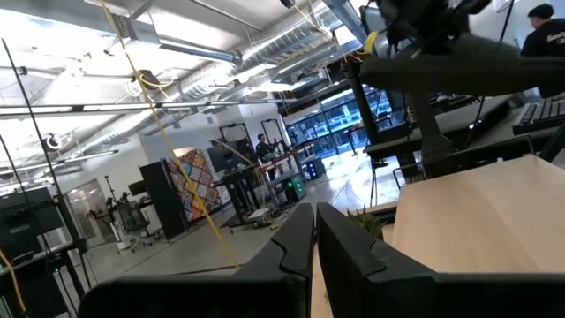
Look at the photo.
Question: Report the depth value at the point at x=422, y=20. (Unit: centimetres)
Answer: 44.3 centimetres.

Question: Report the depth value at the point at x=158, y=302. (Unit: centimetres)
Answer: 3.5 centimetres.

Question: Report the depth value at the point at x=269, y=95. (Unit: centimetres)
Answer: 577.2 centimetres.

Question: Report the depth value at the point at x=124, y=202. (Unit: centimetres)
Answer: 540.4 centimetres.

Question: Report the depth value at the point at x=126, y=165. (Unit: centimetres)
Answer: 548.2 centimetres.

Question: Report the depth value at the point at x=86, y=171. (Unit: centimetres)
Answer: 537.2 centimetres.

